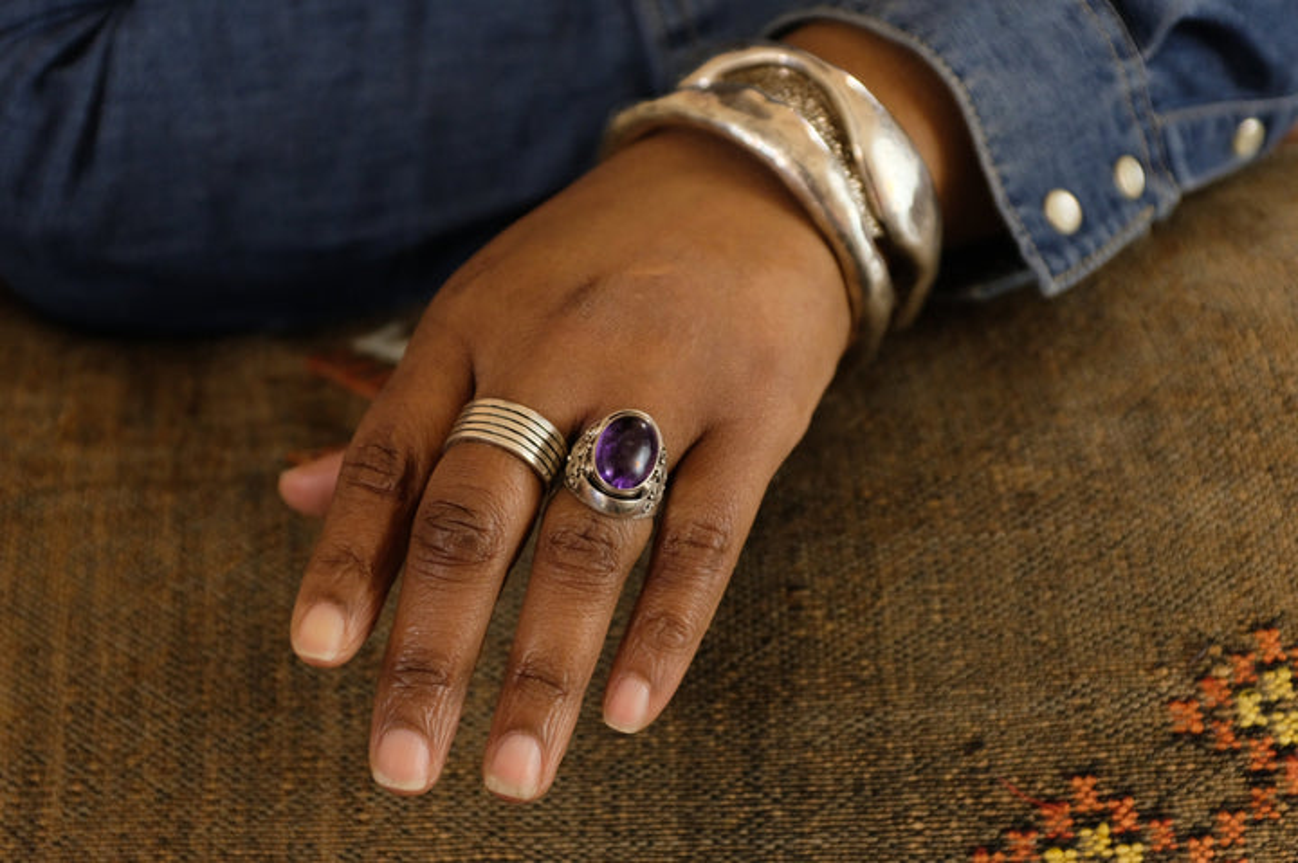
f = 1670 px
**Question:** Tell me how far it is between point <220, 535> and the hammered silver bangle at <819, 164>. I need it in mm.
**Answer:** 146 mm

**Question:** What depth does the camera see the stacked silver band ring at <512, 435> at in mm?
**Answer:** 291 mm

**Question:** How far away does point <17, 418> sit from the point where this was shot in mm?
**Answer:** 376 mm

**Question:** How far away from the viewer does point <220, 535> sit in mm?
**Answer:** 351 mm

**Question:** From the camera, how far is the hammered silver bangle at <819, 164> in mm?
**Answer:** 324 mm

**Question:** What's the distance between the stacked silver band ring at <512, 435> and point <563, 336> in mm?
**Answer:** 23 mm

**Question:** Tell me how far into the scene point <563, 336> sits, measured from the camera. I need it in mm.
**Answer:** 303 mm

